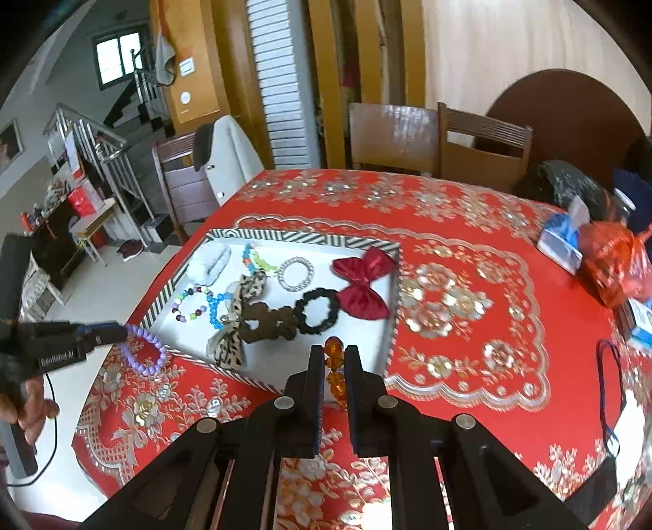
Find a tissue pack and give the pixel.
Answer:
(560, 240)

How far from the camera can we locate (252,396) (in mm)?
250

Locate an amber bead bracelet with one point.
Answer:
[333, 367]

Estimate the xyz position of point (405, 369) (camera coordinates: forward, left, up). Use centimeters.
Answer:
(25.8, -8.4, -8.7)

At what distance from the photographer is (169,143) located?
0.747 m

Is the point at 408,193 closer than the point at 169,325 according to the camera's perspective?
No

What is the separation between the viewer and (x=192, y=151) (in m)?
0.745

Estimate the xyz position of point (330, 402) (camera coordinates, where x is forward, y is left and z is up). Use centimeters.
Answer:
(23.6, -0.2, -11.3)

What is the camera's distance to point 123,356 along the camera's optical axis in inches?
11.36

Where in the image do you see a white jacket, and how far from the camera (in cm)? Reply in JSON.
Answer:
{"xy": [216, 158], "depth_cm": 79.0}

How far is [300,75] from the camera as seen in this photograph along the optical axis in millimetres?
783

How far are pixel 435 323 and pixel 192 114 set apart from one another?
1.318 metres

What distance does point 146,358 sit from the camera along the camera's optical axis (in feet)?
0.936

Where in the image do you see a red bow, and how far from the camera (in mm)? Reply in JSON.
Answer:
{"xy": [362, 292], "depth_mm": 309}

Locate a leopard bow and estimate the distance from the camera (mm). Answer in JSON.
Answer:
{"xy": [234, 326], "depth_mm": 280}

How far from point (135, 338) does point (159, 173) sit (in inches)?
34.88

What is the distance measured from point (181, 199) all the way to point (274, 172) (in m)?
0.552

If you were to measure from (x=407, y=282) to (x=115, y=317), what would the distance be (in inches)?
77.52

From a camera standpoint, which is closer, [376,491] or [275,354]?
[376,491]

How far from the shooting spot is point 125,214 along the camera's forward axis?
1698 mm

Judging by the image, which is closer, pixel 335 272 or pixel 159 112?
pixel 335 272

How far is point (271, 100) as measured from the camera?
0.863 meters

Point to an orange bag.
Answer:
[615,261]
